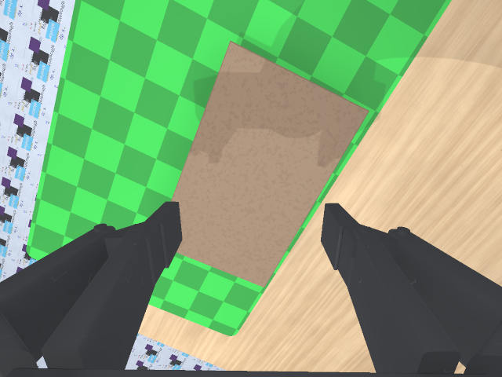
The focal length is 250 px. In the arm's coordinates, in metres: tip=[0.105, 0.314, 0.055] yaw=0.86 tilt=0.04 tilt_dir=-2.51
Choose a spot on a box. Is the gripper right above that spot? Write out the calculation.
Box: at (259, 163)
Spot straight below the gripper: (255, 179)
Error right in the picture ~ 0.003 m
Error up in the picture ~ 0.013 m
Picture right, in the arm's axes = (cos(yaw), sin(yaw)) = (cos(0.86), sin(0.86)) = (0.652, 0.758)
Picture up, in the arm's axes = (-sin(yaw), cos(yaw)) = (-0.758, 0.652)
Move = error right * picture right + error up * picture up = 0.003 * (0.652, 0.758) + 0.013 * (-0.758, 0.652) = (-0.008, 0.011) m
New position = tip + move = (0.105, 0.314) + (-0.008, 0.011) = (0.097, 0.325) m
Length of the move = sqrt((-0.008)**2 + 0.011**2) = 0.014 m
Lined up (within 0.02 m)? 0.014 < 0.02, so yes
